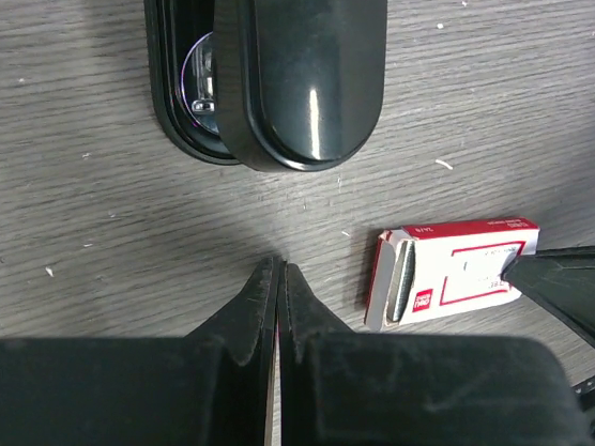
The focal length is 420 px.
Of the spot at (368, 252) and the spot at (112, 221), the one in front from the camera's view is the spot at (112, 221).
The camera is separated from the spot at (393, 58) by 14 cm.
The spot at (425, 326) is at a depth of 20 cm.
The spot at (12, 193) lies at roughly 11 cm from the camera.
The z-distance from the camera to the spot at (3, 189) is 11 cm.
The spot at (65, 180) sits 11 cm from the camera.
